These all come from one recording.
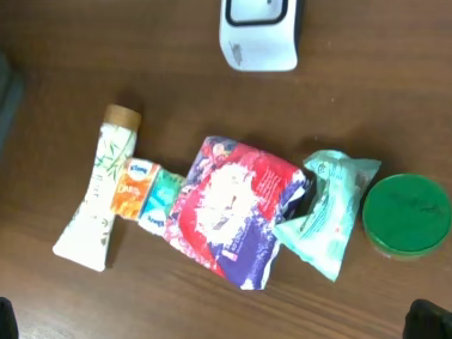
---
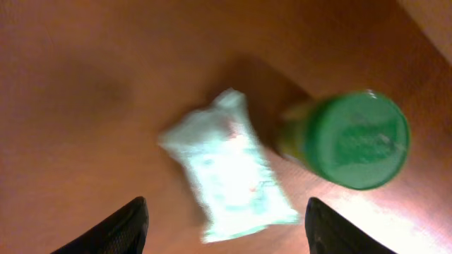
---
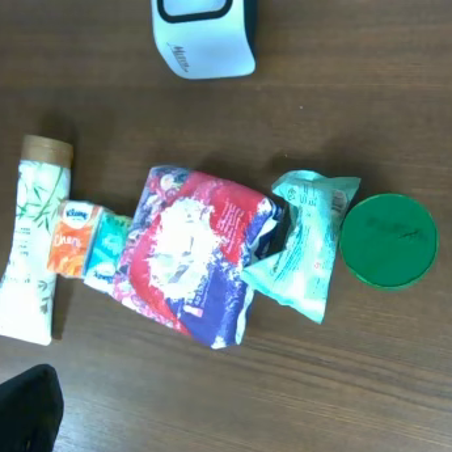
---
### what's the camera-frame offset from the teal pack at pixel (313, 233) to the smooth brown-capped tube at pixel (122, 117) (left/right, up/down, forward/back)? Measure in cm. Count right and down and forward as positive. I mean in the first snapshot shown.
-21.3, -13.2, 12.6

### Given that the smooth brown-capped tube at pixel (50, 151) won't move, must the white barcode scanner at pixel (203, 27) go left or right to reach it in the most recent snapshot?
left

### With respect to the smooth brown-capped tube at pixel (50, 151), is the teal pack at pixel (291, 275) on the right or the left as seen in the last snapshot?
right

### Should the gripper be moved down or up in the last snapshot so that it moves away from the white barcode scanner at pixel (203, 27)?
down

